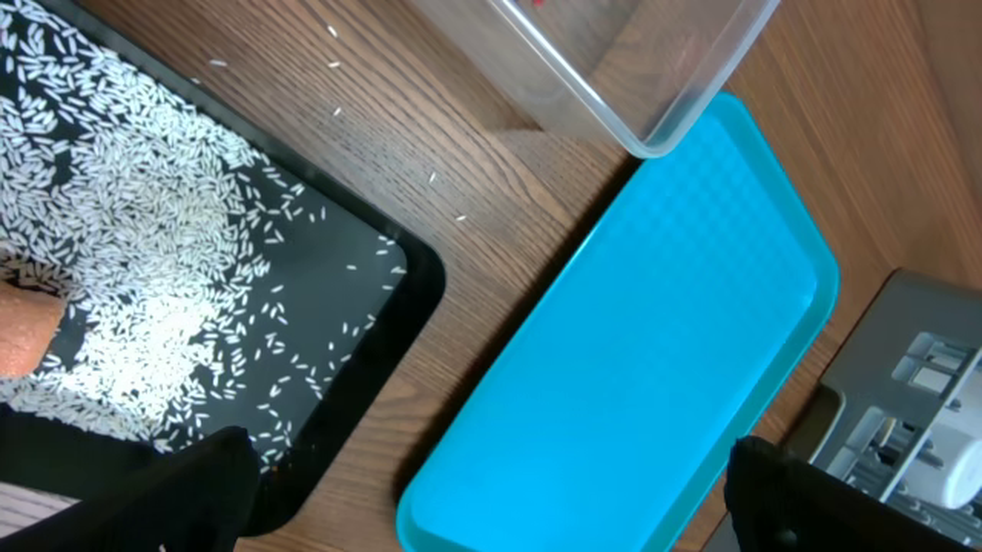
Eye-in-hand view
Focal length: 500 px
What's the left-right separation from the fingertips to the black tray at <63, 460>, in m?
0.203 metres to the left.

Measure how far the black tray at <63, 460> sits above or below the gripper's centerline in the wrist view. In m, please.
0.109 metres down.

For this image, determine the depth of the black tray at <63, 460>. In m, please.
0.235 metres.

